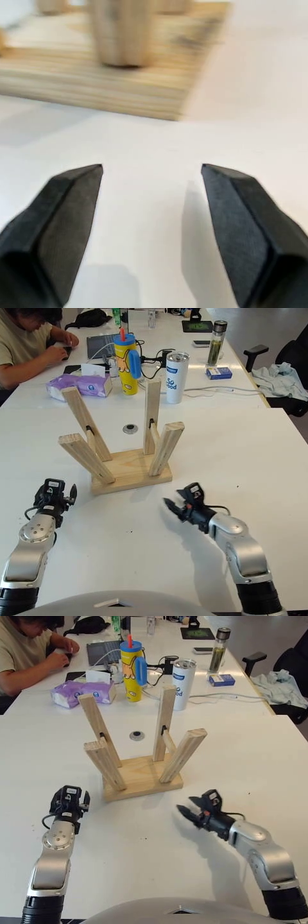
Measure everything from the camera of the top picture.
### What's the 3D distance the surface at (175, 180) to the surface at (213, 223), in inches? Just the number.
1.7

### In this image, which is closer: the surface at (164, 244) or the surface at (167, 118)?
surface at (164, 244)

### What's the distance to the surface at (56, 70) from the camera position, in inches? Just the number.
6.7

### Need to know the nearer one: the surface at (213, 166) or the surface at (175, 180).
surface at (213, 166)

